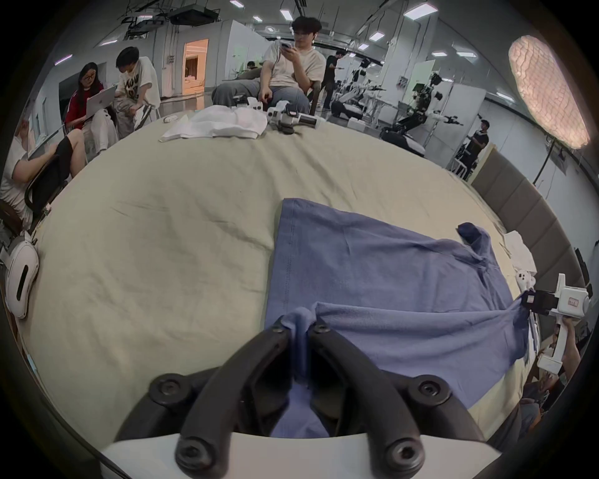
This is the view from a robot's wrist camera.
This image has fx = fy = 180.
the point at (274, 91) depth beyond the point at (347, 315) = 71 cm
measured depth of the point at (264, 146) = 40 cm
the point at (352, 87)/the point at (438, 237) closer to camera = the point at (438, 237)
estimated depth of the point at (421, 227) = 31 cm
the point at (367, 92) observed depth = 266 cm
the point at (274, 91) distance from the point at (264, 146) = 85 cm
